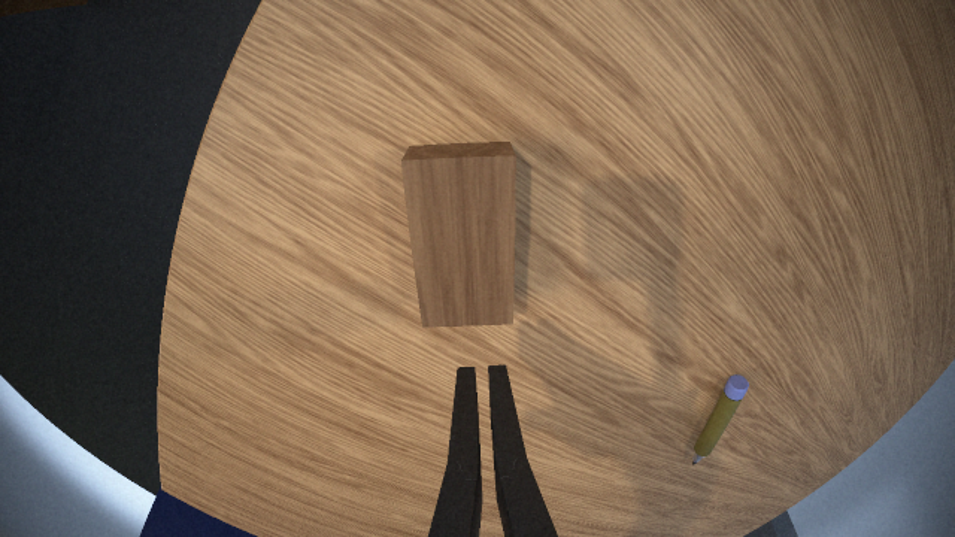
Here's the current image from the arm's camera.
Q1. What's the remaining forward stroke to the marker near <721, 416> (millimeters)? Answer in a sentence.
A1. The gripper's remaining advance to be level with the marker near <721, 416> is 44 millimeters.

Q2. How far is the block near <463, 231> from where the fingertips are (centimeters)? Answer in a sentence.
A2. Measured from the fingertips, the block near <463, 231> is 4.8 centimeters away.

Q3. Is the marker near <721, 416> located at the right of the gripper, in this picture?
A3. Yes.

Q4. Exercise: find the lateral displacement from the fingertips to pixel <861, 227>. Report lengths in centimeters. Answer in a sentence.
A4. The sideways correction needed to align the end effector with pixel <861, 227> is 20.8 centimeters right.

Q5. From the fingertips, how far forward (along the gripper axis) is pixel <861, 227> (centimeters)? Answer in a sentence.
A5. Along the tool axis, pixel <861, 227> sits beyond the tool tip by 5.0 centimeters.

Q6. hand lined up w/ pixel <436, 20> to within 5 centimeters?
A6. No.

